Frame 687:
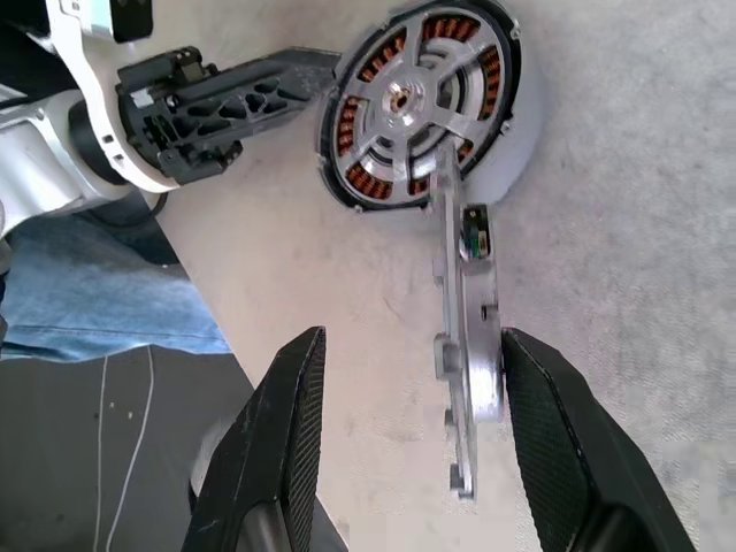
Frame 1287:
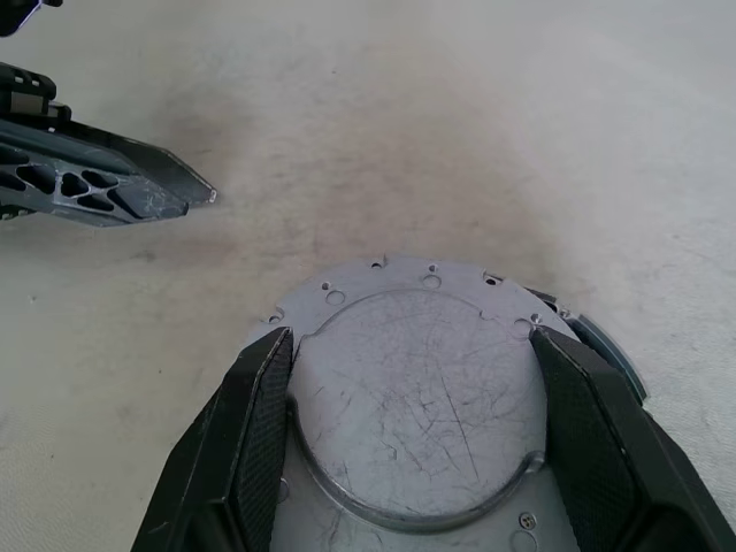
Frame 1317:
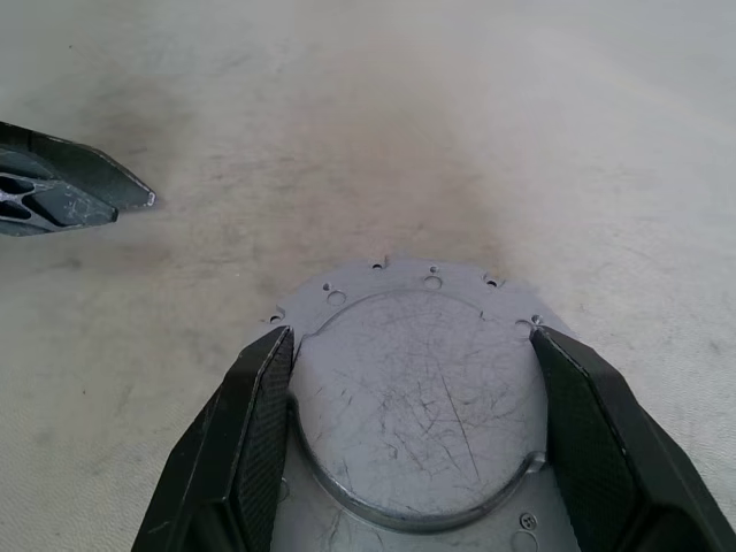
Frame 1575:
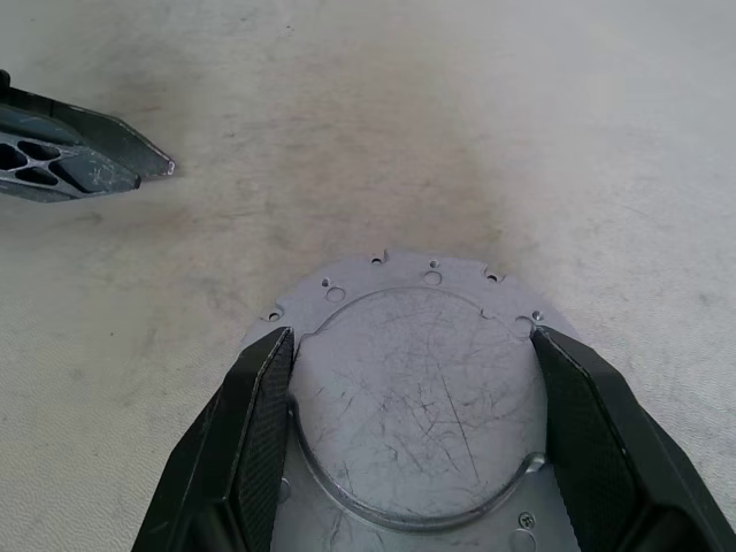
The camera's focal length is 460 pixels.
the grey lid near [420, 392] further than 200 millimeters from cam no
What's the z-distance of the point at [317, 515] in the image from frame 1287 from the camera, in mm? 84 millimeters
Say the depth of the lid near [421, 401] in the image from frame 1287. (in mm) 95 millimeters
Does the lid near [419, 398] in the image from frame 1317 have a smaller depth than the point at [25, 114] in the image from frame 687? yes
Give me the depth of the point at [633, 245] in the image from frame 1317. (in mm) 142 millimeters
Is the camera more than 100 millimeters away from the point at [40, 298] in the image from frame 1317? yes
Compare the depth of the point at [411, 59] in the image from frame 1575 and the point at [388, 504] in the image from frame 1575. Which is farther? the point at [411, 59] in the image from frame 1575
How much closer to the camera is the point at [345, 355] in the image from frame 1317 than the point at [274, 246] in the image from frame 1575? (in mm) 50 millimeters
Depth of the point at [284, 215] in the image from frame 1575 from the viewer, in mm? 159 millimeters
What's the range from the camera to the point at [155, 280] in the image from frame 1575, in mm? 148 millimeters
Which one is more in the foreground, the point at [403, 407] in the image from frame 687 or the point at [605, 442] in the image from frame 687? the point at [605, 442] in the image from frame 687
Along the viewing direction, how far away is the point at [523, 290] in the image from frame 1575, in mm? 114 millimeters
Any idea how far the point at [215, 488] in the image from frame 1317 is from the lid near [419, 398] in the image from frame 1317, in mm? 46 millimeters
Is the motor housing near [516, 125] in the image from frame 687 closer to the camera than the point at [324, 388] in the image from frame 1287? no
